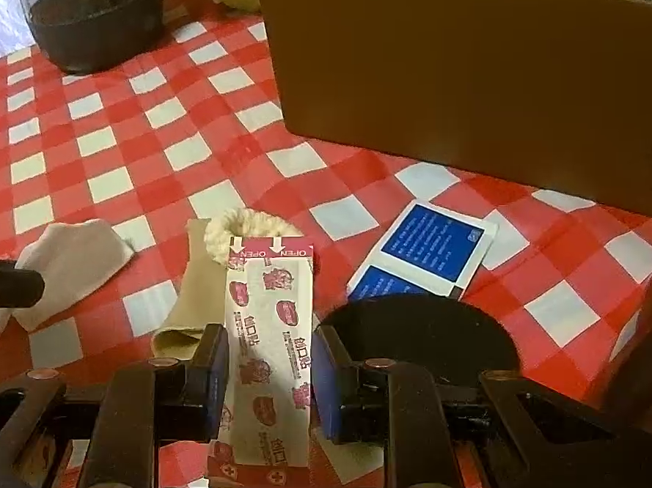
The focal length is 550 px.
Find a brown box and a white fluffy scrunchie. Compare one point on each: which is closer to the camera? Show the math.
Brown box: at (554, 37), depth ≈ 20.9 cm
White fluffy scrunchie: at (240, 221), depth ≈ 26.3 cm
Depths: 20.9 < 26.3
Closer to the camera: brown box
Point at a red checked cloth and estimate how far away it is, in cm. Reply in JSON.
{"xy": [15, 146], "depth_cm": 39.4}
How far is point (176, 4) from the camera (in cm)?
53.0
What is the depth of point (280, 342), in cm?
13.8
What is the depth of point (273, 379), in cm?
13.4
